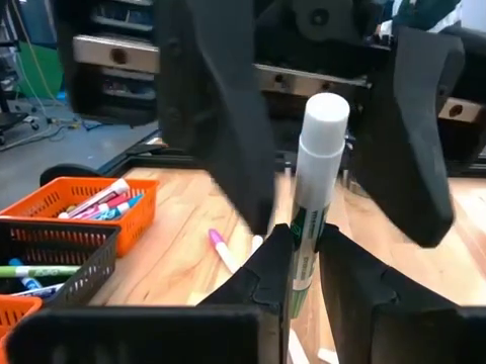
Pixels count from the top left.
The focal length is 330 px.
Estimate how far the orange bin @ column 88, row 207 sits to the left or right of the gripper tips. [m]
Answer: Left by 0.256 m
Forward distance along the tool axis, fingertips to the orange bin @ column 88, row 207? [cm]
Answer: 28.9 cm
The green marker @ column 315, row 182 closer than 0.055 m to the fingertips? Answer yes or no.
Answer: Yes
